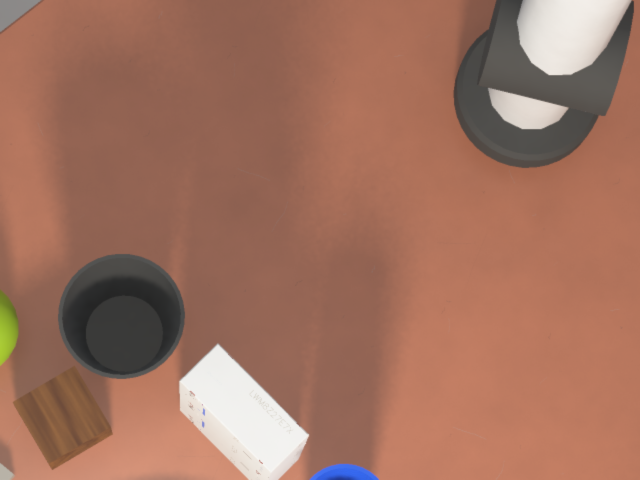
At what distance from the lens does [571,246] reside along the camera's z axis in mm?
2053

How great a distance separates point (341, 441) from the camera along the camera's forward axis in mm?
2018

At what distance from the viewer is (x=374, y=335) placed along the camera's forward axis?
2034mm

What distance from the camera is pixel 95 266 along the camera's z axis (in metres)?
1.943

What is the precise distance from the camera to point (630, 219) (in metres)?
2.060

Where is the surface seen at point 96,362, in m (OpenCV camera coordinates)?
(-0.167, 0.092, 1.999)

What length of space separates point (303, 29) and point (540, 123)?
0.203m

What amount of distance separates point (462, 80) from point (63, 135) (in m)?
0.308

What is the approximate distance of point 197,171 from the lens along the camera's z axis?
6.724ft

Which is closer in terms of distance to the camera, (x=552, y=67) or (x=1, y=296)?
(x=552, y=67)

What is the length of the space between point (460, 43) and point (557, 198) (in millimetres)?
143

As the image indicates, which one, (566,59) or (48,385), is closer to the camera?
(566,59)

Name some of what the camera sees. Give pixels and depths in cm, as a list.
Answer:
- cup (121, 316): 202.3 cm

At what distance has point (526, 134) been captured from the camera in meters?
2.031

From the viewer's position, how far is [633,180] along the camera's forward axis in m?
2.065

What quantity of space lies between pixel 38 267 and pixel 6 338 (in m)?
0.083

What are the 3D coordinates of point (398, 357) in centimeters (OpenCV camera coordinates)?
(6.0, 8.9, 203.2)
